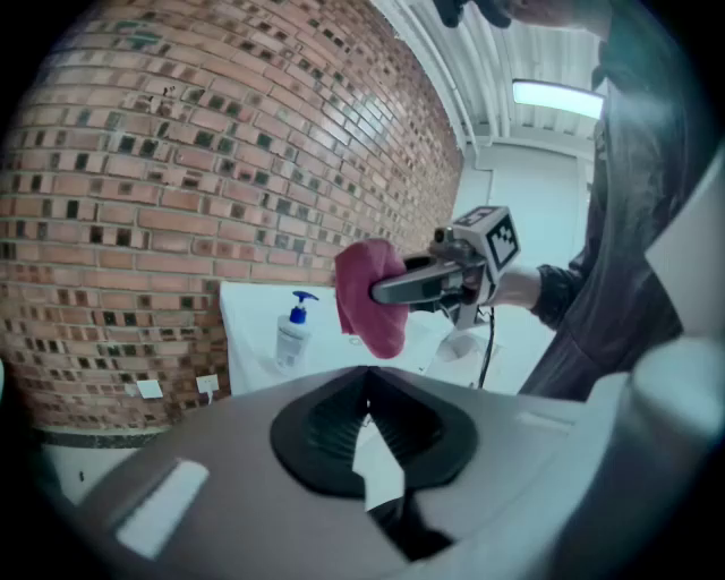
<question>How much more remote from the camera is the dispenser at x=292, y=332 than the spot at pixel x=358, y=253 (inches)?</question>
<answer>3.8 inches</answer>
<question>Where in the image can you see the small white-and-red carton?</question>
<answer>no small white-and-red carton in this image</answer>
